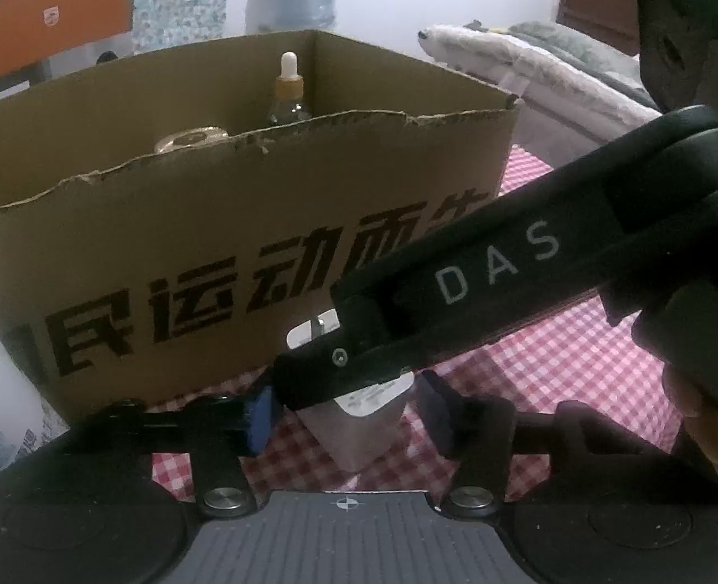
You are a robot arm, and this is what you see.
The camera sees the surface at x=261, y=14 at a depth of 151 cm.
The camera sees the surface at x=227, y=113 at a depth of 30 cm.
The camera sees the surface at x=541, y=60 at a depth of 55 cm.
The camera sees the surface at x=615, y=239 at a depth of 5 cm.
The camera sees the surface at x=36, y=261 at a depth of 10 cm.
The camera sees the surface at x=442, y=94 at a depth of 20 cm.
